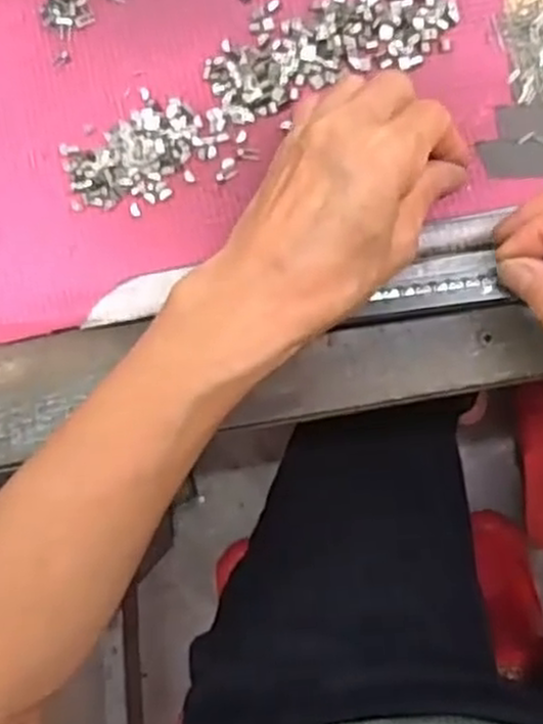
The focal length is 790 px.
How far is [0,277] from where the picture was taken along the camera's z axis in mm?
383

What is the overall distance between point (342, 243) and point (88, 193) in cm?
14.5

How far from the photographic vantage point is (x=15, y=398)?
38.9 cm

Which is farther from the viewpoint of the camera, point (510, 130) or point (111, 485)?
point (510, 130)

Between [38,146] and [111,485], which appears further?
[38,146]

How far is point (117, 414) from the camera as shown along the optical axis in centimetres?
30.8

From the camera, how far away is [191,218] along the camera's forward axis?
37.5cm

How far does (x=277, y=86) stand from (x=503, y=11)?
114mm

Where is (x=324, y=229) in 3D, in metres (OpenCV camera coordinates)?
(0.020, -0.050, 0.294)

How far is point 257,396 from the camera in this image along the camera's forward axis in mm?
373

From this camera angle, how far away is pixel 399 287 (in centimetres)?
34.5

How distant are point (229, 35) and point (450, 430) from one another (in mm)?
370

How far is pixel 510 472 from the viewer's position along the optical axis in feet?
3.384

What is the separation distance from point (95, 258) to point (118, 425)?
0.107 metres

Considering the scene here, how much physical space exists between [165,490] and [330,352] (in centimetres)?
10.8

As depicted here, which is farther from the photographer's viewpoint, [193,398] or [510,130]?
[510,130]

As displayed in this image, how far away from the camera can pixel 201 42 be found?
0.380m

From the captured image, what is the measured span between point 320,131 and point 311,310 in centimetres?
6.9

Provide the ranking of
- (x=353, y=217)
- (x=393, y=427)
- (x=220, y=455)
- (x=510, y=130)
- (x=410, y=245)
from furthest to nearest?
(x=220, y=455)
(x=393, y=427)
(x=510, y=130)
(x=410, y=245)
(x=353, y=217)

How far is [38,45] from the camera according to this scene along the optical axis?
0.390 m

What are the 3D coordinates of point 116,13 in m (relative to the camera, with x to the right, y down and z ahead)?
(-0.078, -0.175, 0.387)

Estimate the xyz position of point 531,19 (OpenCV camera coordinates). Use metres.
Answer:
(0.124, -0.163, 0.363)

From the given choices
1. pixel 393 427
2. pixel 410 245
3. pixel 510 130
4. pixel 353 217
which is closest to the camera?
pixel 353 217
